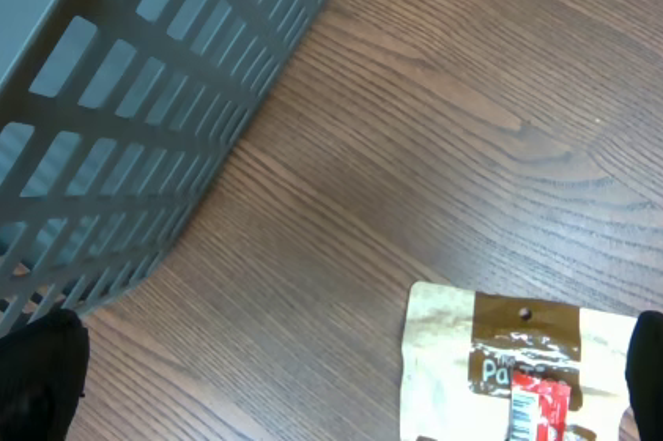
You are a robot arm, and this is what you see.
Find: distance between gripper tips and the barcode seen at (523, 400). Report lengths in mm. 268 mm, roughly.
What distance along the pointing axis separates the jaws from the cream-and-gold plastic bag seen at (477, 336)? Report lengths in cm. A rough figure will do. Around 18 cm forward.
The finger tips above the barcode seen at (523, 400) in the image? Yes.
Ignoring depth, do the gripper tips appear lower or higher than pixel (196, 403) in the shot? The gripper tips are higher in the shot.
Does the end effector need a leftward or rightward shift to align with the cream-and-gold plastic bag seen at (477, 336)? For the cream-and-gold plastic bag seen at (477, 336), it's right.
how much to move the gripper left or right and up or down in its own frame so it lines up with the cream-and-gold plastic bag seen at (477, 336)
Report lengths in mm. To center the cream-and-gold plastic bag seen at (477, 336) on the tool axis, the gripper moves 83 mm right and 181 mm down.
